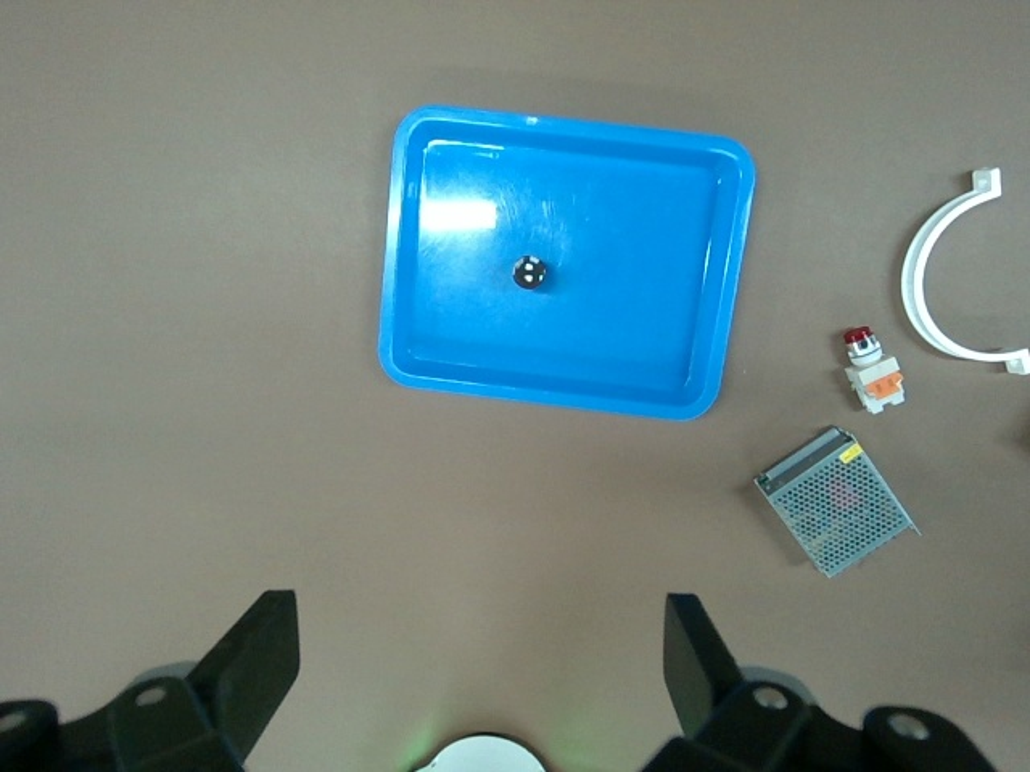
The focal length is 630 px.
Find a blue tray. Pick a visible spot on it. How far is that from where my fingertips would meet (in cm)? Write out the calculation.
Where the fingertips would meet: at (480, 628), depth ≈ 16.4 cm
Blue tray: at (631, 216), depth ≈ 59.8 cm
Forward = object depth - fingertip depth = 59.8 - 16.4 = 43.4 cm
Right of the fingertips ≈ 11.7 cm
Down from the fingertips ≈ -23.2 cm
Distance = √(forward² + right² + down²) = √(43.4² + 11.7² + (-23.2)²) = 50.6 cm
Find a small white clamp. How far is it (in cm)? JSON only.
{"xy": [985, 192], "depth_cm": 56.1}
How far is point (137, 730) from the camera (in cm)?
9.6
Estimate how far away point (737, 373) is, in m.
0.625
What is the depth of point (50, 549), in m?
0.693
